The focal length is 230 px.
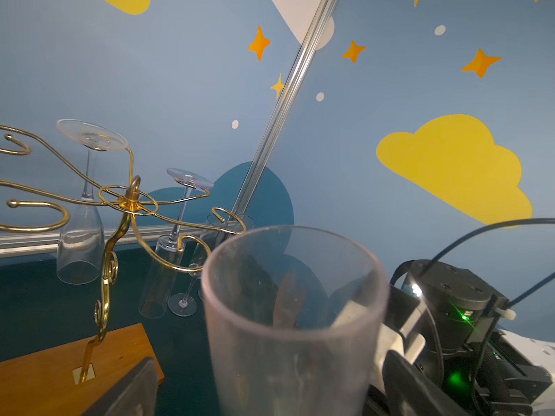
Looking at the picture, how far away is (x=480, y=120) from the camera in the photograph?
0.563 metres

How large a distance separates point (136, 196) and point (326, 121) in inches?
24.31

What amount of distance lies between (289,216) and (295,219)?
0.023m

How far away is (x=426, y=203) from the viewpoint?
24.34 inches

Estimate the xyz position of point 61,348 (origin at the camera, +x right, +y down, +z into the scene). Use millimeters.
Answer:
(-339, 206, 335)

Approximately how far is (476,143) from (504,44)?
7.41 inches

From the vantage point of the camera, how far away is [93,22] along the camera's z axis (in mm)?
372

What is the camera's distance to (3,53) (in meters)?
0.320

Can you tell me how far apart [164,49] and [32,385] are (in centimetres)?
54.9

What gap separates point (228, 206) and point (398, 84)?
627 millimetres

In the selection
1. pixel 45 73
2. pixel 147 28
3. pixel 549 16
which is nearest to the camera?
pixel 45 73

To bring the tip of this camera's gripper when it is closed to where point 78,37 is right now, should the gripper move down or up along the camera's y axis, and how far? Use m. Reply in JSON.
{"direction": "up", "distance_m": 0.302}

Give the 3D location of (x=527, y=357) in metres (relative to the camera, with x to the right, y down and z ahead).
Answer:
(0.247, 0.138, 0.231)

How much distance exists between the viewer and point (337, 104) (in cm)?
71.6

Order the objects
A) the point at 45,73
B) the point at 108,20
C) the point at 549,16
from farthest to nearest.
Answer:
the point at 549,16 > the point at 108,20 > the point at 45,73

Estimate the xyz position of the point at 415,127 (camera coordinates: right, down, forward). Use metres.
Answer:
(0.347, -0.188, 0.625)

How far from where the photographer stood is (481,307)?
199mm

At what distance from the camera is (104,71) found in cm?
41.1

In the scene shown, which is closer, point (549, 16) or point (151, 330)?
point (151, 330)

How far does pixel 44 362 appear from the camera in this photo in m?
0.311

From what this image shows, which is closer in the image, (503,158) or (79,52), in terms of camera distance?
(79,52)

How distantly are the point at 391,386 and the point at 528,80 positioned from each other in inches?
28.06

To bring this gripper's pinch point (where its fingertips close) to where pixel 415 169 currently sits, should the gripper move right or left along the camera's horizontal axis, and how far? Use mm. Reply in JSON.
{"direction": "right", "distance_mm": 358}

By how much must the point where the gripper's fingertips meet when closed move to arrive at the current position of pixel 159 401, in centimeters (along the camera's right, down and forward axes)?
(-19.3, 24.4, 26.6)

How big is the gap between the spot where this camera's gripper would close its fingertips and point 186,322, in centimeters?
49.7

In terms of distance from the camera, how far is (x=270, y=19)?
599mm
